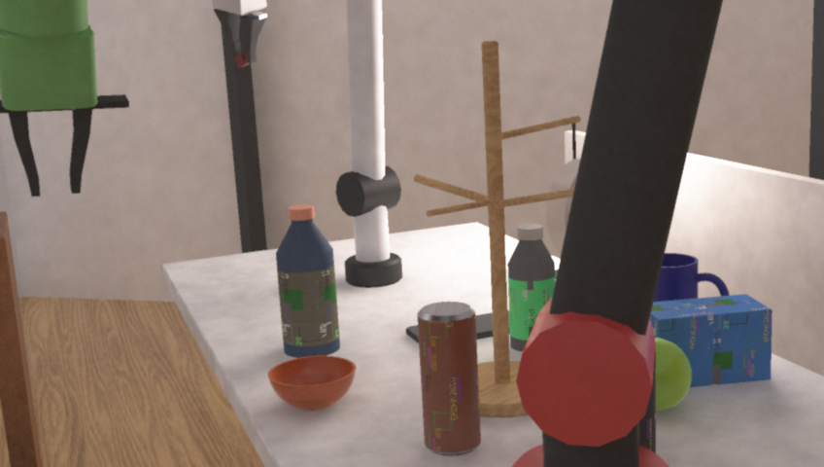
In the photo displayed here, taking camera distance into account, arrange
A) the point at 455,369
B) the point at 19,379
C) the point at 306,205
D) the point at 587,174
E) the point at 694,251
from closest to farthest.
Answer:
the point at 587,174 < the point at 455,369 < the point at 306,205 < the point at 694,251 < the point at 19,379

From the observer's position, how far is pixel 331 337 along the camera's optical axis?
1260 mm

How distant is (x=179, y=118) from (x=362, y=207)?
2978mm

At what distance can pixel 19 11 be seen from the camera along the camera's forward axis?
2.660ft

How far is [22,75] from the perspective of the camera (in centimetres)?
83.3

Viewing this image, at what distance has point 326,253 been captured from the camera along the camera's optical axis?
1.24 m

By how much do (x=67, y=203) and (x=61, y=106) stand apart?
391.0cm

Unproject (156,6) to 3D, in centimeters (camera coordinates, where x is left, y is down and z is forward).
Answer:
(102.6, -91.3, 423.8)

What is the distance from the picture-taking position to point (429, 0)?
3912 millimetres

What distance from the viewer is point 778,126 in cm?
365.9

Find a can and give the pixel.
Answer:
(449, 377)

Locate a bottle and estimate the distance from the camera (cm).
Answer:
(307, 288), 123.3 cm

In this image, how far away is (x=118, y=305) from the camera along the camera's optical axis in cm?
452.5

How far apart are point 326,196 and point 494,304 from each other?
3.17 metres

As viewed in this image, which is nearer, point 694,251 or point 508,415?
point 508,415

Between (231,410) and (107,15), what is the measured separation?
190.4cm

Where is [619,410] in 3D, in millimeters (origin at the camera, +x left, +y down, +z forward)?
(-152, 129, 773)

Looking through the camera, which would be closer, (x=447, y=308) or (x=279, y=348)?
(x=447, y=308)

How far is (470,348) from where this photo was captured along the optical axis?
947mm
